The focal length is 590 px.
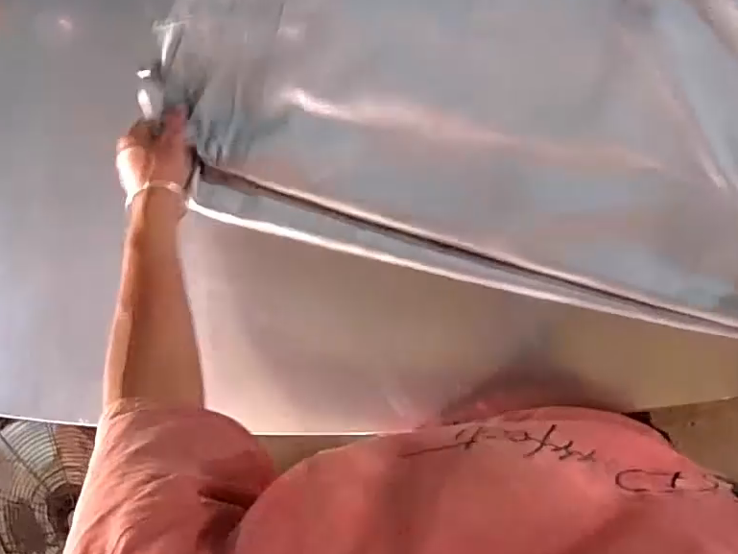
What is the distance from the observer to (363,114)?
0.517 metres

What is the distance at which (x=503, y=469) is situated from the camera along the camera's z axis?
25.6 centimetres

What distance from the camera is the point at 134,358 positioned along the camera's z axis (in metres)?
0.384

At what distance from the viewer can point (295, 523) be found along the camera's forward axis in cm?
21.4

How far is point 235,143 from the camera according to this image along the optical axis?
53.7cm

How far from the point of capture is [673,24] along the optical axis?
18.15 inches

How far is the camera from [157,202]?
46.8 cm

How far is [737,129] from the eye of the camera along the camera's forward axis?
450 mm

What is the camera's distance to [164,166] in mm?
497
